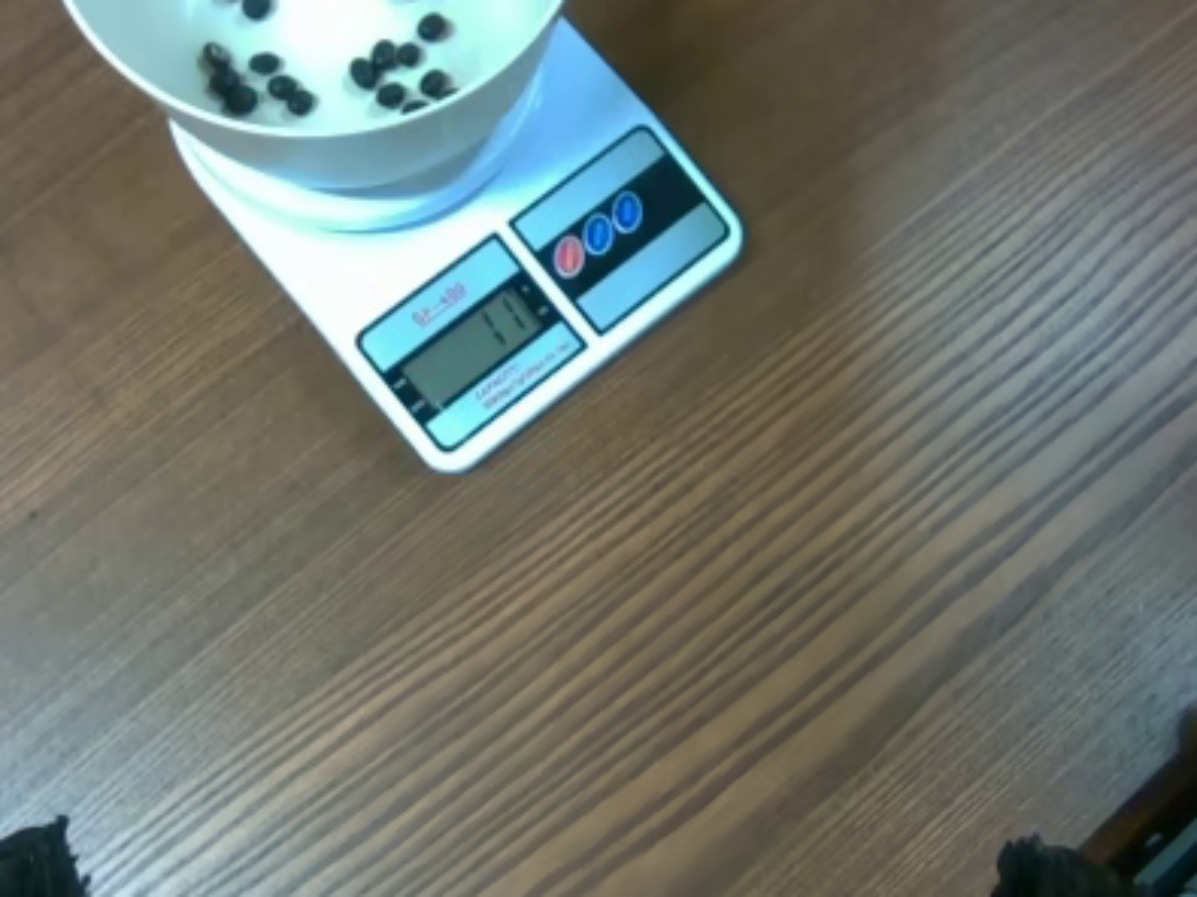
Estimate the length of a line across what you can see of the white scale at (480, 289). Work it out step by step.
Actual size ≈ 14.9 cm
Edge pixels: (307, 313), (610, 71)
Size in pixels = √((610 - 307)² + (313 - 71)²) = 388 px
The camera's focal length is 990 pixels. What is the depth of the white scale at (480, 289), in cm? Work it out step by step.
Distance = focal length × actual size / size in pixels = 990 × 14.9 / 388 = 38.0 cm
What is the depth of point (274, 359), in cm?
37.8
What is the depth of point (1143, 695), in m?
0.367
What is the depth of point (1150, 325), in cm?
39.2
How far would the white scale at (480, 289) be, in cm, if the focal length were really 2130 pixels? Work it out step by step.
Distance = focal length × actual size / size in pixels = 2130 × 14.9 / 388 = 81.8 cm
